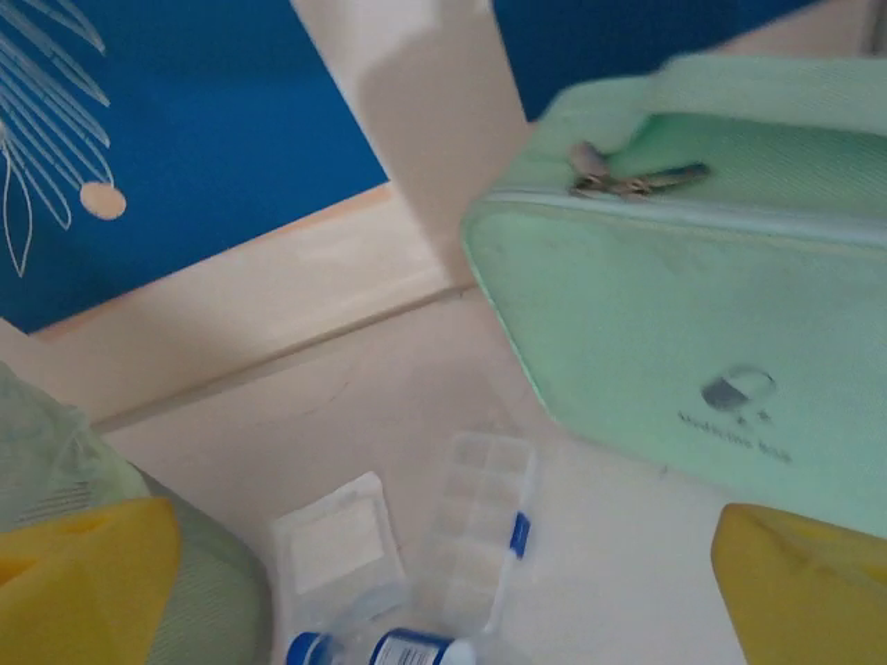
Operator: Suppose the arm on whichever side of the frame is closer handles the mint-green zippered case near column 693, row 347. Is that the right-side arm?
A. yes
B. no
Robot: A
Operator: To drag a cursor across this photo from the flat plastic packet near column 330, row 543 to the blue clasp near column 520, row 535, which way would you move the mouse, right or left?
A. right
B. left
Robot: A
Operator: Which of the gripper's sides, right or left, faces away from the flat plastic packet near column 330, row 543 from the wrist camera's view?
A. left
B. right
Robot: B
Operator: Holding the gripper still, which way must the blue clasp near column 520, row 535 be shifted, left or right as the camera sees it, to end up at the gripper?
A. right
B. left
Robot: B
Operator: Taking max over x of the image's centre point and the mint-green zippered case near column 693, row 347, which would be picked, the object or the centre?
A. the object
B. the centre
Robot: A
